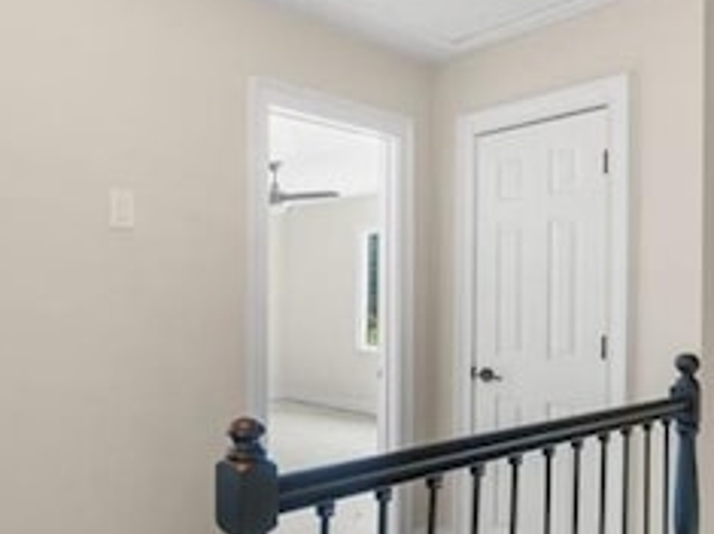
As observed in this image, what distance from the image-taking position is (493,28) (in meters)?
3.10

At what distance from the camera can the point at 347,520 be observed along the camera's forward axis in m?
3.95

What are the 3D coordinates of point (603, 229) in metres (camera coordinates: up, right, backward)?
(0.13, 0.97, -2.89)

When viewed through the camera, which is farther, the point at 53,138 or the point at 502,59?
the point at 502,59

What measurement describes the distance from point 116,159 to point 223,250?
52cm

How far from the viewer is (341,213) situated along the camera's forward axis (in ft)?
27.0

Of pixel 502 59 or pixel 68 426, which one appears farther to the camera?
pixel 502 59

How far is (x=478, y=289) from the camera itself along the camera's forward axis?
3265mm

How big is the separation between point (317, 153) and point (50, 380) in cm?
423

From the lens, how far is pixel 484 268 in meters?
3.25

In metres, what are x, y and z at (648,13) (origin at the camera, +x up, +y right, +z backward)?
(0.95, 1.09, -2.80)

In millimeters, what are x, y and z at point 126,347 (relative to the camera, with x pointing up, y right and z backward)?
(-287, -811, -2276)

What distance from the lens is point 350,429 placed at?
276 inches

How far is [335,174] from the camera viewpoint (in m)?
6.88

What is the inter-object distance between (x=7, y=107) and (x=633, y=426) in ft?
7.08

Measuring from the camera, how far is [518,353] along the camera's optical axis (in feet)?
10.2

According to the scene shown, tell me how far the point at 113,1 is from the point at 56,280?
967 millimetres

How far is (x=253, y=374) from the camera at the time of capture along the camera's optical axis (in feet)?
8.57

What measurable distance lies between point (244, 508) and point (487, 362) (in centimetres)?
221

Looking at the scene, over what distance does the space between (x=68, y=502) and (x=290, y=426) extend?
501cm
